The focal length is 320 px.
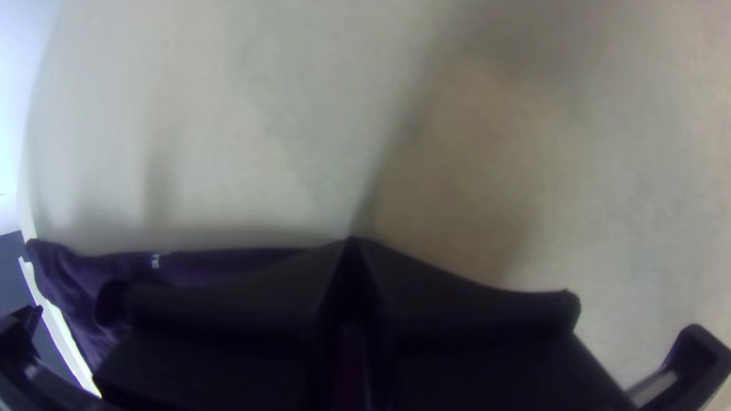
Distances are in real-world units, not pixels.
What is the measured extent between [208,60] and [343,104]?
0.068 metres

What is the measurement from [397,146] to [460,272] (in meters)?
0.048

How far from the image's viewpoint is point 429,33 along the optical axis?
8.7cm

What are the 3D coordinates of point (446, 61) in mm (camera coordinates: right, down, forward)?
(26, -44, 88)

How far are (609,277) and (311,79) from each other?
13.2 centimetres

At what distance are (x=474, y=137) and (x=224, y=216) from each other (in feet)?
0.348

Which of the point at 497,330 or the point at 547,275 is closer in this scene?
the point at 497,330

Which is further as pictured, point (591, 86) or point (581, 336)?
point (581, 336)

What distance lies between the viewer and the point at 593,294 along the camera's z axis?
0.092 m

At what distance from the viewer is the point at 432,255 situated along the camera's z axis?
106mm

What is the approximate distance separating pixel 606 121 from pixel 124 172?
0.236 meters

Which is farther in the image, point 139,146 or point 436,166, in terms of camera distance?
point 139,146

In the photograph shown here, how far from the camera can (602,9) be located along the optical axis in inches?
2.62

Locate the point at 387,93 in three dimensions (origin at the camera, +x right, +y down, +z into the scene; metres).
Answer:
(0.007, -0.036, 0.096)

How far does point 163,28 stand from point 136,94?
4.0cm

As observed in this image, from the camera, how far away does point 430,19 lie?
86 millimetres

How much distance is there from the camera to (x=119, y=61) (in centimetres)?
13.3

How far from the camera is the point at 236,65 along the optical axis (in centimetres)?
11.0

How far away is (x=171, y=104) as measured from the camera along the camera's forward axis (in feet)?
0.412

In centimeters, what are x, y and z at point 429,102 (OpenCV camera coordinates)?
(2.0, -3.2, 9.4)

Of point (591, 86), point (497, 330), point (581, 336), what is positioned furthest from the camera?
point (581, 336)

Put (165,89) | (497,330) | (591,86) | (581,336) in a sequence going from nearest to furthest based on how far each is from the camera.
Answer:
(497,330)
(591,86)
(581,336)
(165,89)

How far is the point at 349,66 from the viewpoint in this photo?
9.8cm
